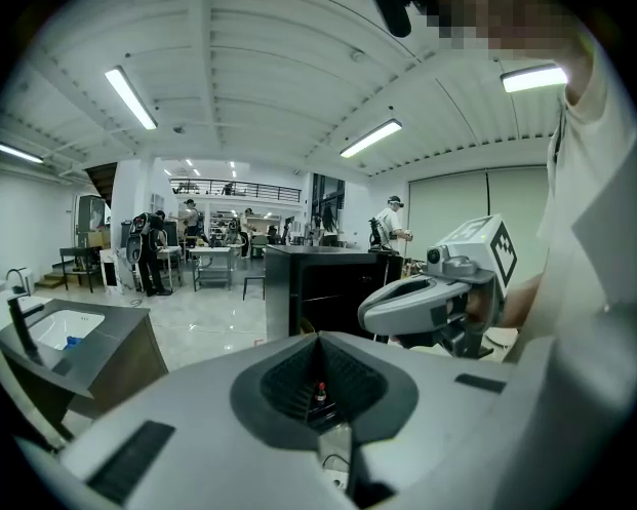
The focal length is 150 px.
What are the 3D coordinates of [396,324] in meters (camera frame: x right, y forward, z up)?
(0.069, 0.123, -0.062)

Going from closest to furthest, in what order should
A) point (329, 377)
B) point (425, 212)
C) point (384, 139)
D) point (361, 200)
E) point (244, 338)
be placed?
1. point (329, 377)
2. point (244, 338)
3. point (384, 139)
4. point (425, 212)
5. point (361, 200)

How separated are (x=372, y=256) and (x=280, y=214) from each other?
14.384 ft

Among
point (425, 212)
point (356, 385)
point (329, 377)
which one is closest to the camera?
point (356, 385)

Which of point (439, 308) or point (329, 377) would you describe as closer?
point (329, 377)

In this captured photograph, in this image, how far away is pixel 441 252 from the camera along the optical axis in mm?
156

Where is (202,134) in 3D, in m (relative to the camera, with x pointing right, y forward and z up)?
(-1.964, 1.855, 2.049)

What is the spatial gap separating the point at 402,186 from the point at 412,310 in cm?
403.7

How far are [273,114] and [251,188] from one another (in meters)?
2.740

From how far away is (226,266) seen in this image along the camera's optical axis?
278.6 cm

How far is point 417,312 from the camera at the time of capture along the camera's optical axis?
0.116 meters

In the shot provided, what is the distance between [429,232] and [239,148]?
4.377 m

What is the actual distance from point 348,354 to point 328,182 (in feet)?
16.590

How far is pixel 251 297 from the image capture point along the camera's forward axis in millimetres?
2506

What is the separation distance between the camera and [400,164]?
3133mm

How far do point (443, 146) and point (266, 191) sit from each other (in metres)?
4.491

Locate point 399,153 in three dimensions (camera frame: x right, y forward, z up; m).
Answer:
(1.696, 2.683, 2.126)

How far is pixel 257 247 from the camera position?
12.905 feet

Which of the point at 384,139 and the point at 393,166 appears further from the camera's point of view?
the point at 393,166

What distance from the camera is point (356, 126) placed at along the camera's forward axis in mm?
2021

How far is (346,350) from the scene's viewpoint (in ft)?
0.246

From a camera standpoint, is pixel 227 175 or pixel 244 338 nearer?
pixel 244 338

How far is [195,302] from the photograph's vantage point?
78.43 inches
